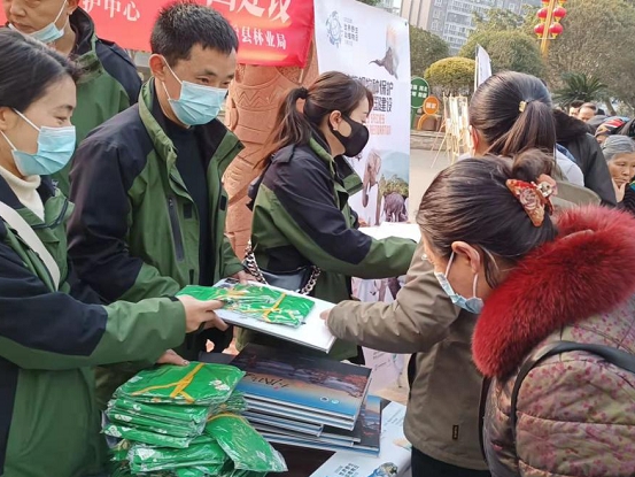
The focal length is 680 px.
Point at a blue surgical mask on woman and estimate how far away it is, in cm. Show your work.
Position in the image: (46, 151)
Endpoints: (14, 161), (76, 137)
Apparent span = sqrt((76 - 14)^2 + (161 - 137)^2) = 66 px
Real span ≈ 12.0 cm
Depth = focal length * real span / apparent span = 680 * 12.0 / 66 = 123.6 cm
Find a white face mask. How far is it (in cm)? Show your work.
Position in the image: (458, 298)
Endpoints: (435, 270), (480, 313)
Apparent span = sqrt((480 - 435)^2 + (313 - 270)^2) = 62 px
Real span ≈ 10.9 cm
Depth = focal length * real span / apparent span = 680 * 10.9 / 62 = 119.5 cm
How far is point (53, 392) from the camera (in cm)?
115.3
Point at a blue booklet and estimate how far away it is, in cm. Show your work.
Position in the image: (303, 383)
Endpoints: (231, 364), (364, 398)
Apparent span = sqrt((364 - 231)^2 + (398 - 364)^2) = 137 px
Real span ≈ 28.7 cm
Depth = focal length * real span / apparent span = 680 * 28.7 / 137 = 142.5 cm
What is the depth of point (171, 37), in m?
1.551
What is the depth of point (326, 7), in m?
2.483
